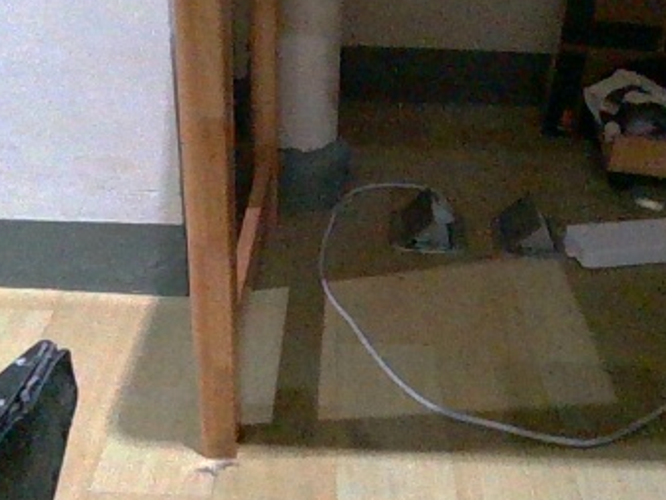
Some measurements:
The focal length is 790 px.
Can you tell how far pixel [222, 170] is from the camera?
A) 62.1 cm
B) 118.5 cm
A)

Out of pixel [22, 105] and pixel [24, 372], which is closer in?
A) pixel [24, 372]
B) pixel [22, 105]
A)

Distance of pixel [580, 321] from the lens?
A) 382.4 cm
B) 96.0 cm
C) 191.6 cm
B)

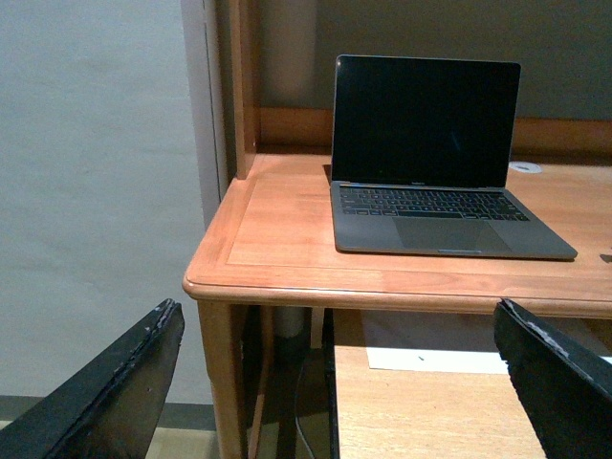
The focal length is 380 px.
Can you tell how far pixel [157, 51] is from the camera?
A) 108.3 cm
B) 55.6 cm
B)

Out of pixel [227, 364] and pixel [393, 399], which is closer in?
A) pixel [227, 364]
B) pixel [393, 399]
B)

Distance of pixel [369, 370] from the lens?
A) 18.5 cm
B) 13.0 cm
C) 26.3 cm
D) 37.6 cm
D)

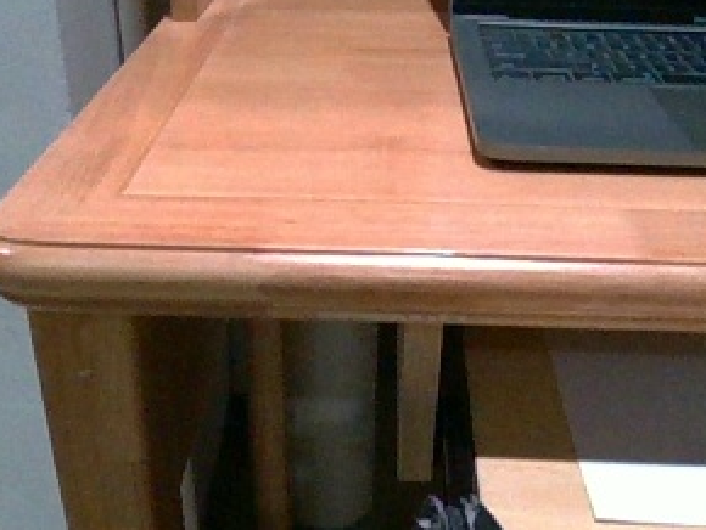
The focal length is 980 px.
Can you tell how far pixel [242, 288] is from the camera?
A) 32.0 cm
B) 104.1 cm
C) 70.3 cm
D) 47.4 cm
A)

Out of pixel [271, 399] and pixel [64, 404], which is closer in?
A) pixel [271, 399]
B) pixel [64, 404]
B)

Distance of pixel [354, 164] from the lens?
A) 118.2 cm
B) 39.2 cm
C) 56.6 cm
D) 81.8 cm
B)

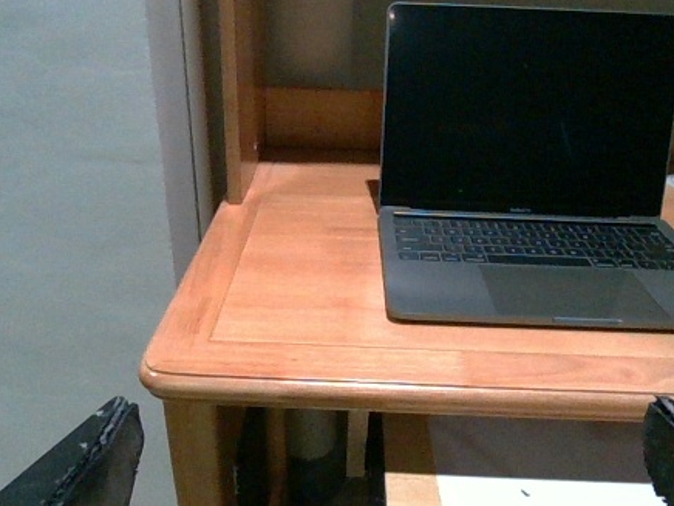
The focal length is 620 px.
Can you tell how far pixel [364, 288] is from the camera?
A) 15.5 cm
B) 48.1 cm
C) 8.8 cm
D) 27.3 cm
B)

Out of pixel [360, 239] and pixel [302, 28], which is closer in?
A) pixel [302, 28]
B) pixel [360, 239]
B)

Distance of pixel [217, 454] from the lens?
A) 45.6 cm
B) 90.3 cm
A)

